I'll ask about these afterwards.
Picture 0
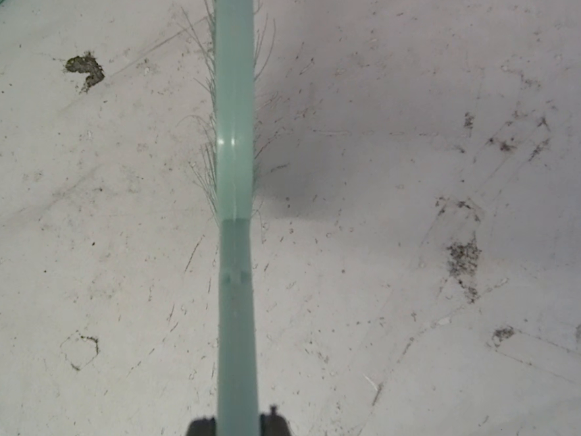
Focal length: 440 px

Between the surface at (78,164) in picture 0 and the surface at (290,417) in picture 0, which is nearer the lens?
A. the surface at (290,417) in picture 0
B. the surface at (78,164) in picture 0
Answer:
A.
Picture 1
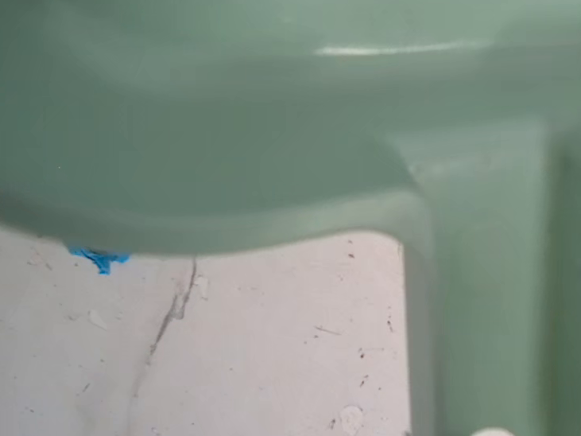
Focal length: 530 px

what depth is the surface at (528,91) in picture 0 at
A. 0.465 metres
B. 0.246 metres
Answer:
B.
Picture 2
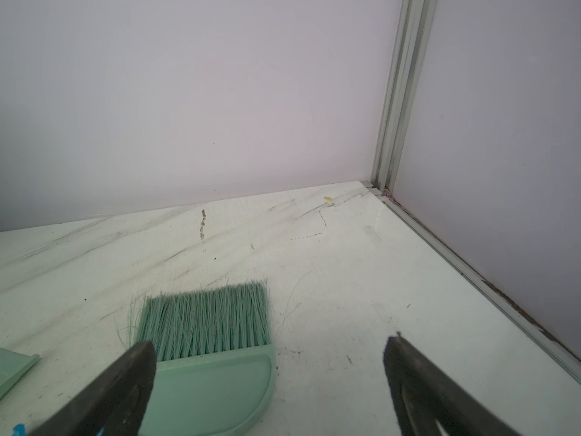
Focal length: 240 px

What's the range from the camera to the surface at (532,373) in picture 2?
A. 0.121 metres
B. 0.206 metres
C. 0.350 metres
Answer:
B.
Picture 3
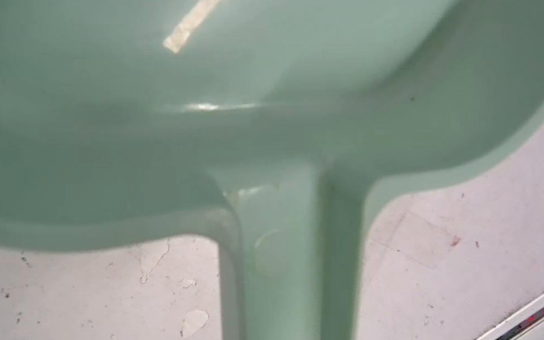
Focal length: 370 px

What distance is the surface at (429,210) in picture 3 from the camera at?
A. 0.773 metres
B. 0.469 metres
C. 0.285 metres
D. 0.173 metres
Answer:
D.
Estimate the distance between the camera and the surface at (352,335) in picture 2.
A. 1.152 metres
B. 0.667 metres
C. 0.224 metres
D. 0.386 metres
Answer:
C.
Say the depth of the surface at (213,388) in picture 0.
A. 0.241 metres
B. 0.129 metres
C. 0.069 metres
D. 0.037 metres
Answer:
A.
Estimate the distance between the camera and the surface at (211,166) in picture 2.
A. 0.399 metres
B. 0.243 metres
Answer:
A.
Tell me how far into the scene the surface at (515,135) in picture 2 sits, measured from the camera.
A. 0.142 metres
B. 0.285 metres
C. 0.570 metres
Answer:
B.
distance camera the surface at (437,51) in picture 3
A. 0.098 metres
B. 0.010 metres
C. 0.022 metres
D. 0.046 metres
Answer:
A.
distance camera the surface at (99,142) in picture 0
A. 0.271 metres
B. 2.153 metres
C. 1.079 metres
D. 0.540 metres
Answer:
A.
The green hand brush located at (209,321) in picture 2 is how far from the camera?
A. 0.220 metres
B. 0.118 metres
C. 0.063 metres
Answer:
A.
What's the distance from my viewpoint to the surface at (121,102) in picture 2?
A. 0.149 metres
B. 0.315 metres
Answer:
B.
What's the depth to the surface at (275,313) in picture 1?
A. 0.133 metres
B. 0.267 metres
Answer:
B.
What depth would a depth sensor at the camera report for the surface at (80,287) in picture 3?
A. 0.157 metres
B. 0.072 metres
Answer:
A.
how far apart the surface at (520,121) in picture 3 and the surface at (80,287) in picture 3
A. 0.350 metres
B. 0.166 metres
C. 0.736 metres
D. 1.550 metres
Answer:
B.
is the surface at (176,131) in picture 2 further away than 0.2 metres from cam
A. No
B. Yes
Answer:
B.
